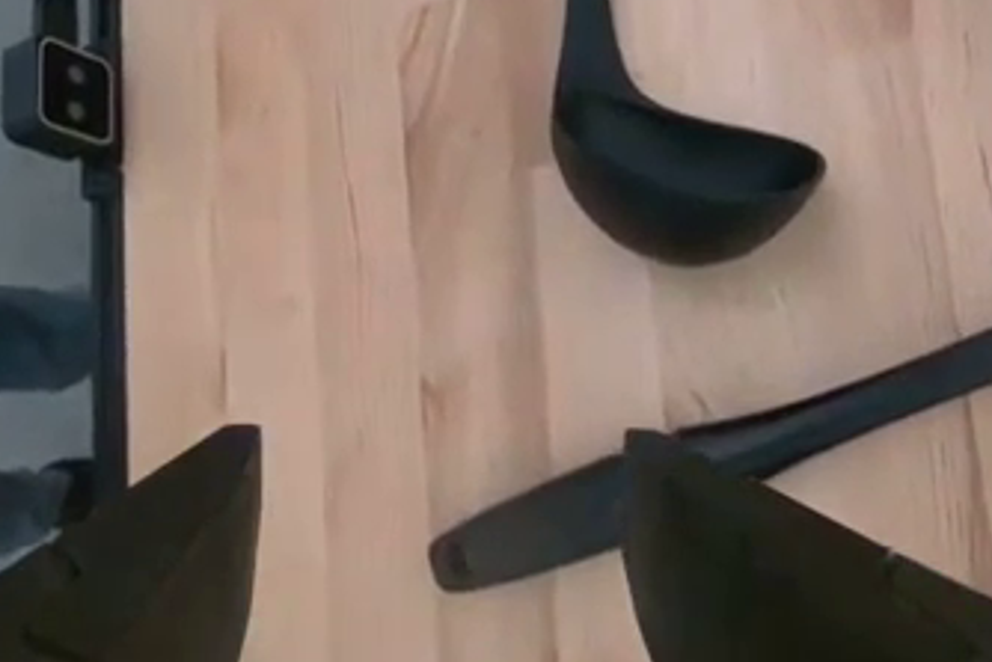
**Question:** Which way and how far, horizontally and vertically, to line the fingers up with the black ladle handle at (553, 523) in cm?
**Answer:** 5.5 centimetres to the right and 13.3 centimetres down

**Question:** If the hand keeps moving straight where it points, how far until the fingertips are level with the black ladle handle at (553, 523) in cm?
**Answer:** 19.2 centimetres

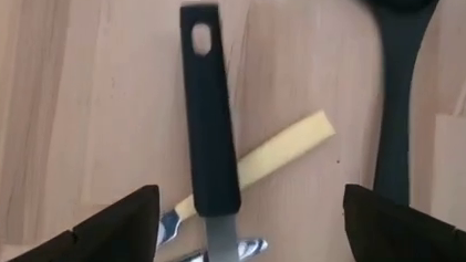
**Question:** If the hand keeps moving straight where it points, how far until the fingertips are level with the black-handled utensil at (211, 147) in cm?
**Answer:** 8.9 centimetres

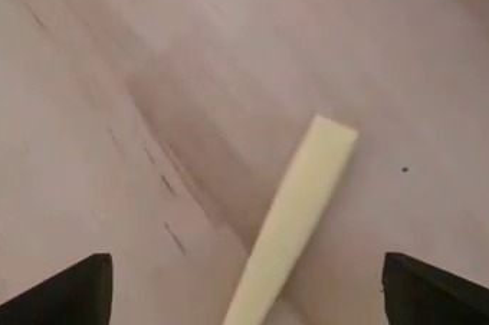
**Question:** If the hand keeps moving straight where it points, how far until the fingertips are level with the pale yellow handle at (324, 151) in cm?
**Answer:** 7.6 centimetres

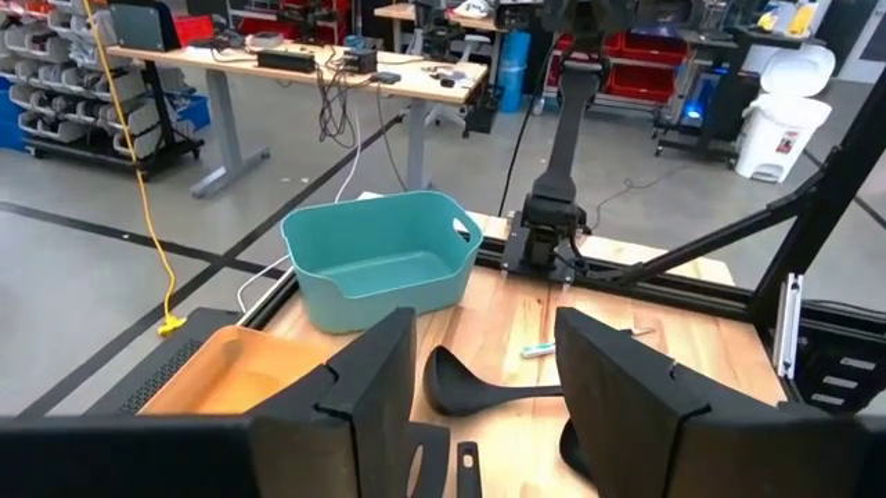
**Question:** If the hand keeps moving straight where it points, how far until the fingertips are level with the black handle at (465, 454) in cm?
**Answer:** 27.5 centimetres

